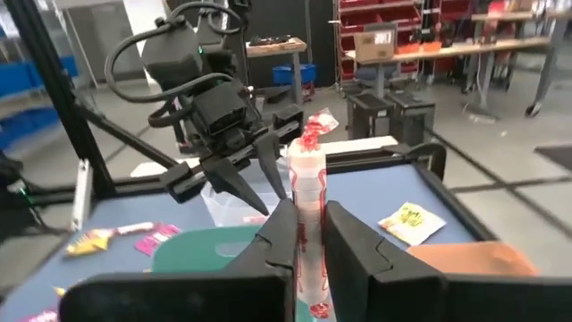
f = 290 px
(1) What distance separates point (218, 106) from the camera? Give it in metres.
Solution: 0.297 m
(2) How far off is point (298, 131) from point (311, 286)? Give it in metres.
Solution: 0.278 m
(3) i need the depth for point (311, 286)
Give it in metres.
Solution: 0.111 m
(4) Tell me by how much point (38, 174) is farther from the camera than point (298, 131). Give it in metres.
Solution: 2.541 m
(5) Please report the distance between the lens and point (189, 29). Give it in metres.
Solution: 0.319 m
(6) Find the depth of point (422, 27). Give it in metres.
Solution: 3.472 m
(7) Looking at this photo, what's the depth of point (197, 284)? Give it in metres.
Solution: 0.035 m
